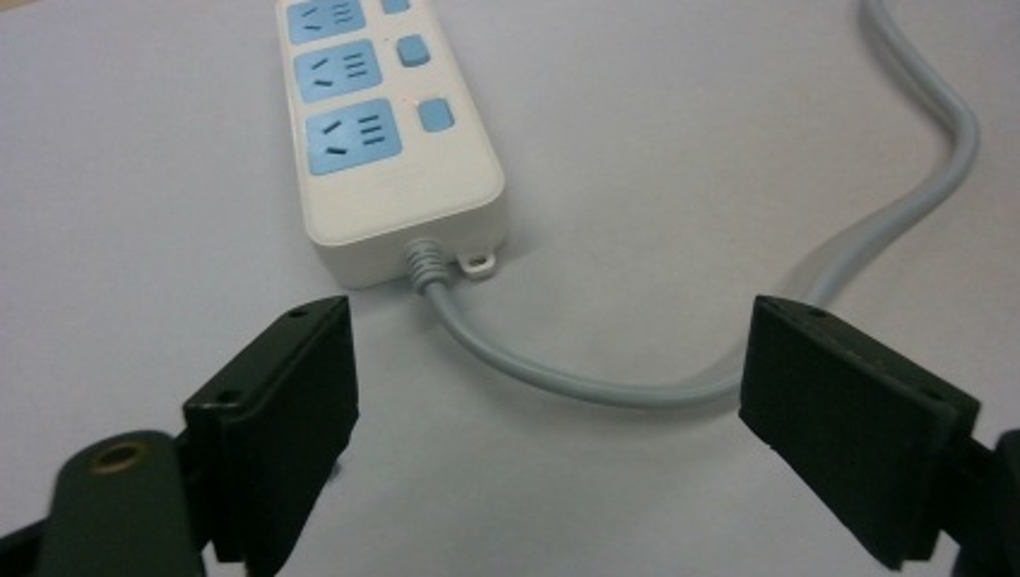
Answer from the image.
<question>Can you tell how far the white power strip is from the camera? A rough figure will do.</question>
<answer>19 cm</answer>
